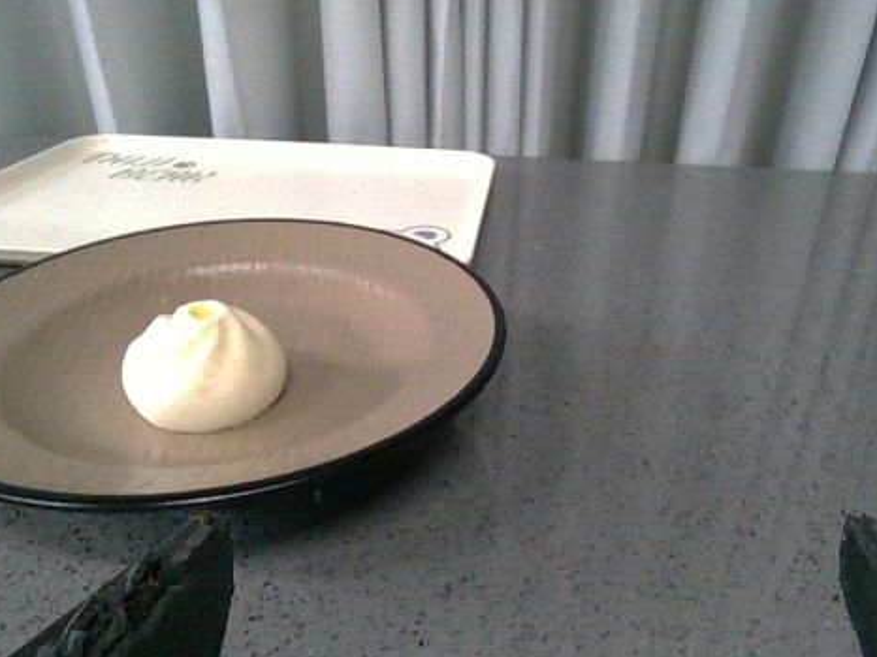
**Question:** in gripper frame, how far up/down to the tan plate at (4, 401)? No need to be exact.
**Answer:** 3 inches down

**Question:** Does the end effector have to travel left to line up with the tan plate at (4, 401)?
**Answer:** yes

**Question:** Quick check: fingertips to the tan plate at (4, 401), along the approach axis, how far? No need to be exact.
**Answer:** 6 inches

